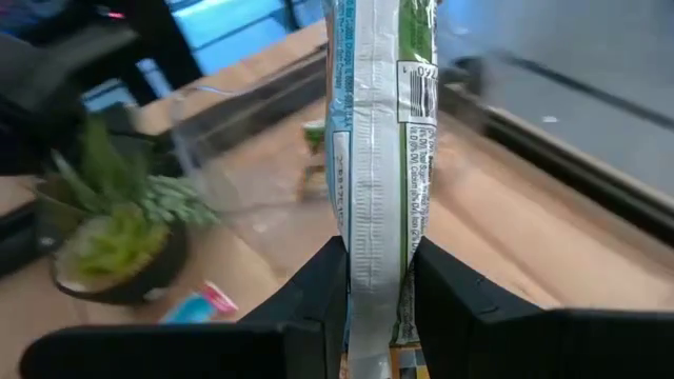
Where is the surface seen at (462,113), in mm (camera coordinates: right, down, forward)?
(135, -86, 380)

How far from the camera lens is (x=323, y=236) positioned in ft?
1.036

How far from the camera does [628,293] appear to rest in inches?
9.63

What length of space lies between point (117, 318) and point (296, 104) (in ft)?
0.989

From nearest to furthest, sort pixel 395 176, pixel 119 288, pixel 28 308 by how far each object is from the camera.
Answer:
pixel 395 176 → pixel 119 288 → pixel 28 308

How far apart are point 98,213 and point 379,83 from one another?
269mm

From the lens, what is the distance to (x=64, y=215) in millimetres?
270

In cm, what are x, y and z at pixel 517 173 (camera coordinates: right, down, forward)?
(16.9, -1.7, 32.6)

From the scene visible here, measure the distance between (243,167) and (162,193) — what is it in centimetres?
11.1

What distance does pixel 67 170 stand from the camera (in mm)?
257

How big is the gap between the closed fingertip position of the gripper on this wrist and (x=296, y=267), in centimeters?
20.3

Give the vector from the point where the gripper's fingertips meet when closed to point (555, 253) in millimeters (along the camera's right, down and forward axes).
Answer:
(161, 31, 162)

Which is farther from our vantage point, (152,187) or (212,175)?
(212,175)

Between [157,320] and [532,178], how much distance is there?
1.173 feet

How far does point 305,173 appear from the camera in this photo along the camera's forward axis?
1.178 ft

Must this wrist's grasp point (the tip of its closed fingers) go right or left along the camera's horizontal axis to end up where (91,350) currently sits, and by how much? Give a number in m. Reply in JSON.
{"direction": "left", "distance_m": 0.037}

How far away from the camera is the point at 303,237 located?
1.046ft

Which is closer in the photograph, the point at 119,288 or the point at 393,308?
the point at 393,308

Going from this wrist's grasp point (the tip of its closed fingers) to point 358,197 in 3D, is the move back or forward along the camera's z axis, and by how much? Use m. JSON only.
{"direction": "back", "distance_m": 0.020}

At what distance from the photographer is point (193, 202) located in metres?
0.307

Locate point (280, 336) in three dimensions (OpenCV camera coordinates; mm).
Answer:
(-6, 15, 35)

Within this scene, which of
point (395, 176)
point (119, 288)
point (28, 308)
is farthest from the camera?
point (28, 308)

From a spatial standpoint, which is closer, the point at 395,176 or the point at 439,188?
the point at 395,176

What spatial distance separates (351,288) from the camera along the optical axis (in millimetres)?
90

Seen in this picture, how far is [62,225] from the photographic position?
274 mm

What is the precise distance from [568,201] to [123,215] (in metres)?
0.369

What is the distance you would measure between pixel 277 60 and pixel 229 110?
0.121m
